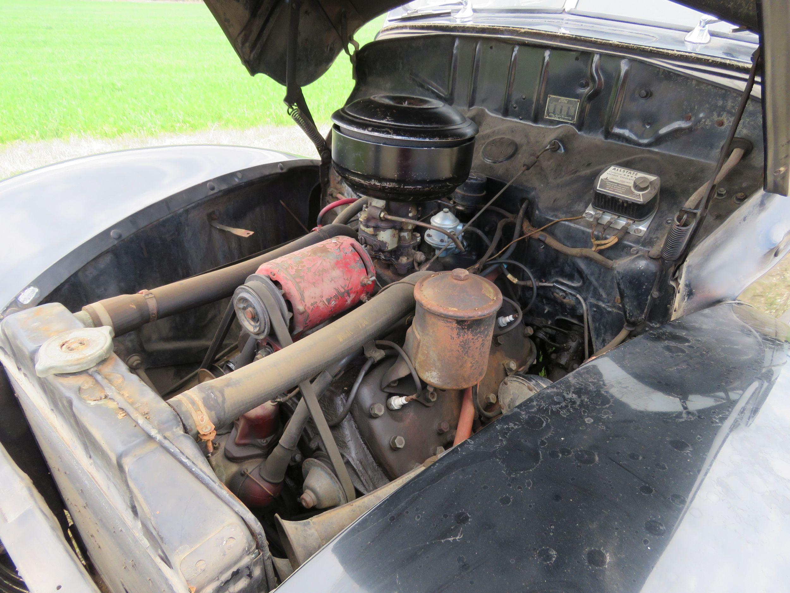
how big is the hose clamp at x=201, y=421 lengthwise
65 mm
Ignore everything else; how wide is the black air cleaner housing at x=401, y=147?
194 mm
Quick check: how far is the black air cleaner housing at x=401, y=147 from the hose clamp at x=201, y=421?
431 mm
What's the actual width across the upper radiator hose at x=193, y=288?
40 mm
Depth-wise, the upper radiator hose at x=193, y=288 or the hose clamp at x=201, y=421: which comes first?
The hose clamp
